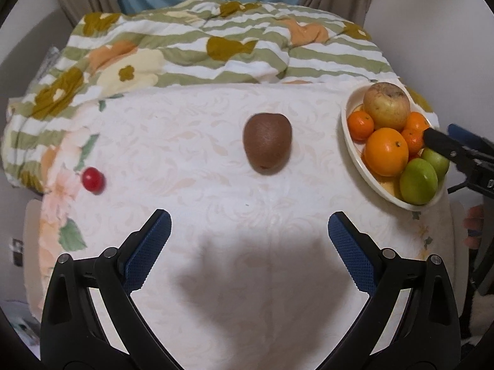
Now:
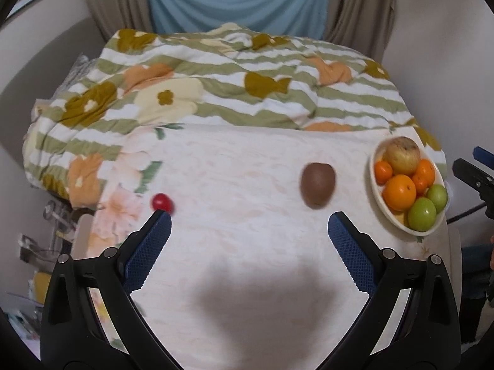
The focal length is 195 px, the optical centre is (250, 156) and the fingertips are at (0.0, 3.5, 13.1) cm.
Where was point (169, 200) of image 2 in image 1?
[99, 174]
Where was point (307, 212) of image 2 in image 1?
[254, 179]
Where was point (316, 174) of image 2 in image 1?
[261, 126]
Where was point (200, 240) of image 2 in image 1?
[128, 217]
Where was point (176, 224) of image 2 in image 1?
[105, 201]
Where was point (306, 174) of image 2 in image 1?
[249, 127]
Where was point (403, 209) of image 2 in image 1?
[392, 174]
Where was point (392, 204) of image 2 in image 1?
[376, 167]
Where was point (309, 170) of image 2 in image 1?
[253, 121]
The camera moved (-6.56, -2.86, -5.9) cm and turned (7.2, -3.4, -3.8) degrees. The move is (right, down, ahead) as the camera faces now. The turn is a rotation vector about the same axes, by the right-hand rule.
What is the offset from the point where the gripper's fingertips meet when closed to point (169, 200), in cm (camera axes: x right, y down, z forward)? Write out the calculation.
In image 1: (99, 174)
Lens distortion: too large to triangulate
Depth ~ 25.2 cm
Right of the camera ~ -11.4 cm
Down from the camera ~ 6.1 cm
From the fingertips = (right, down, depth) - fingertips = (-11.4, 6.1, 25.2) - (0.0, 3.5, 13.1) = (-11.4, 2.6, 12.1) cm
Would the fingertips close on that exact spot? no
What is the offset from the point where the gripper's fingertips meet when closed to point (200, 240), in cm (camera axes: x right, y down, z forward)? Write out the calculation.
In image 1: (128, 217)
Lens distortion: too large to triangulate
Depth ~ 23.8 cm
Right of the camera ~ -6.7 cm
Down from the camera ~ 11.1 cm
From the fingertips = (right, down, depth) - fingertips = (-6.7, 11.1, 23.8) - (0.0, 3.5, 13.1) = (-6.7, 7.6, 10.7) cm
Would the fingertips close on that exact spot? no
